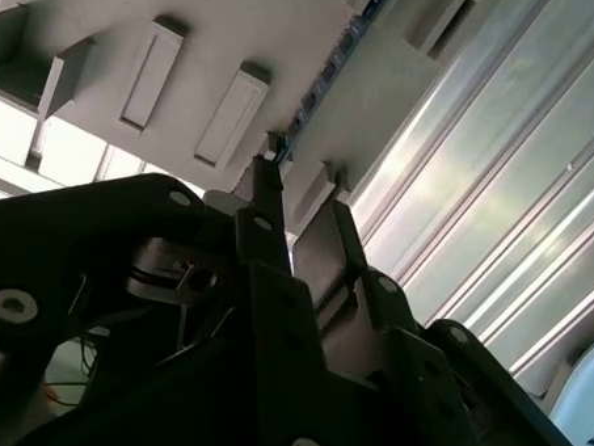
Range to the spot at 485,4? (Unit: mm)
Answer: It's roughly 237 millimeters from the lens.
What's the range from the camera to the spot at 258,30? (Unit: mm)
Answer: 258 millimeters.
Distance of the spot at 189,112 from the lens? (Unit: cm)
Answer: Approximately 27.7 centimeters.
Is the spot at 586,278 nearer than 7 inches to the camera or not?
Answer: No.
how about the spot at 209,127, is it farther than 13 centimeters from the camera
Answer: Yes.
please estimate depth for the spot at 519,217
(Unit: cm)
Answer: That's 32.4 centimeters.
